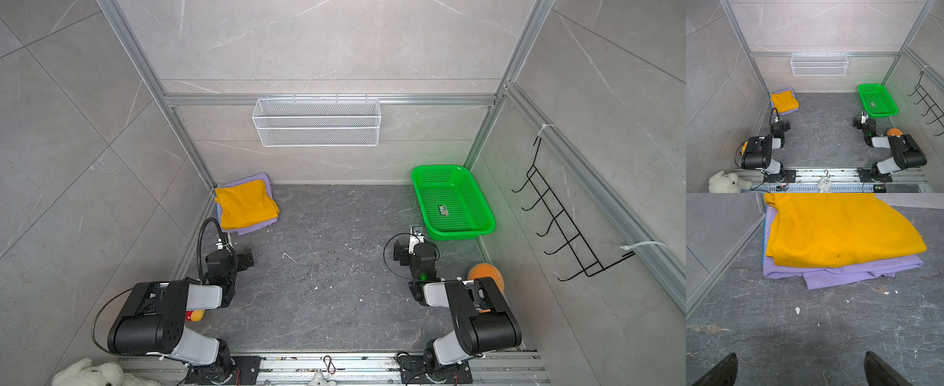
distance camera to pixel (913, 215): 12.7 in
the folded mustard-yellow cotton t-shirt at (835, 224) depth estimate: 7.1 in
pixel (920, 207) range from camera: 13.6 in
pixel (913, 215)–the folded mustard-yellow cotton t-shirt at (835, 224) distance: 10.0 in
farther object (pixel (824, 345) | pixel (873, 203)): pixel (873, 203)
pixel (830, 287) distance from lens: 7.9 in
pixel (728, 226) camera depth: 11.5 in
